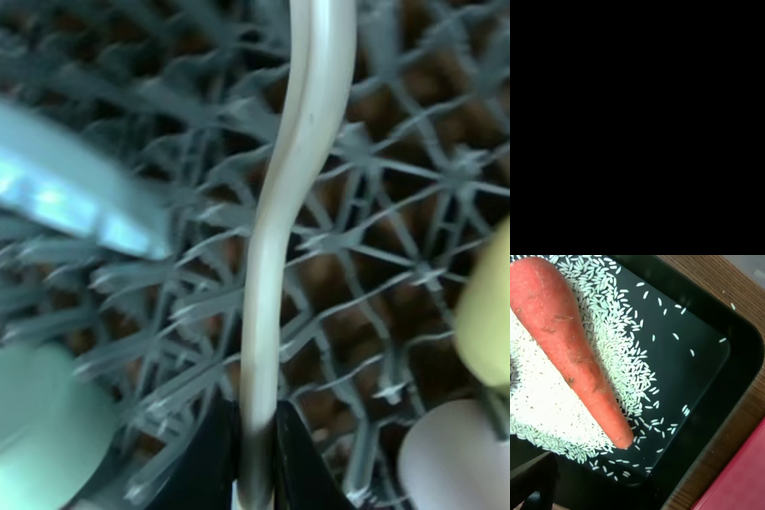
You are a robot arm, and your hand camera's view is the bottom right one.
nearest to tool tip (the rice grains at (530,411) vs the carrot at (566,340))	carrot
